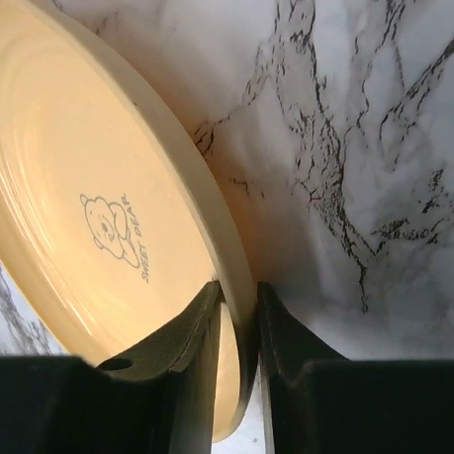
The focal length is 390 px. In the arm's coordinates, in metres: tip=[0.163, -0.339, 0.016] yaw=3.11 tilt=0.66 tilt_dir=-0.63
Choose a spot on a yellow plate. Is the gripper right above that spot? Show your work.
Yellow plate: at (93, 195)
Going straight down, the gripper lands at: (251, 281)
Gap right in the image ≈ -0.082 m
Gap up in the image ≈ 0.021 m
Image right, in the arm's axes = (cos(yaw), sin(yaw)) = (cos(3.11), sin(3.11)) = (-1.000, 0.032)
Image up, in the arm's axes = (-sin(yaw), cos(yaw)) = (-0.032, -1.000)
Move = gap right · image right + gap up · image up = -0.082 · (-1.000, 0.032) + 0.021 · (-0.032, -1.000) = (0.081, -0.024) m
New position = tip + move = (0.163, -0.339) + (0.081, -0.024) = (0.244, -0.363) m
Length of the move = √(0.081² + (-0.024)²) = 0.084 m
Lined up (within 0.02 m)? 0.084 ≥ 0.02, so no
